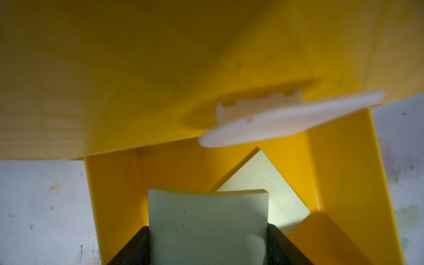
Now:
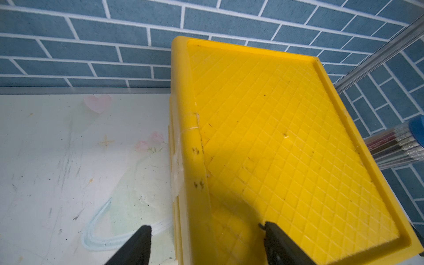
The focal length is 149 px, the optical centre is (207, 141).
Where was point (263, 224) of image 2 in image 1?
moved
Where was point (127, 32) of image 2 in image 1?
out of view
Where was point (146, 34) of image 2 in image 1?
out of view
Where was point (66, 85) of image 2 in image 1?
out of view
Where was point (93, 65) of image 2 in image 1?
out of view
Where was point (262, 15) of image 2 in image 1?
out of view
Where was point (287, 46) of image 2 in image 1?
out of view
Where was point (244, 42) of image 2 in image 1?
out of view
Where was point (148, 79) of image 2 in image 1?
out of view
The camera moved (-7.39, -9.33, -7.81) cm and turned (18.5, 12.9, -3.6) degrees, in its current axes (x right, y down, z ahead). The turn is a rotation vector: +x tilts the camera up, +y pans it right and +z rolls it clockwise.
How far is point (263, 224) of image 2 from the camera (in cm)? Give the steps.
Match in image 1: it moved, so can't triangulate
Depth ≈ 9.8 cm
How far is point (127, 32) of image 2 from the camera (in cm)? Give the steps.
Match in image 1: out of view, so can't triangulate
Depth ≈ 27.9 cm
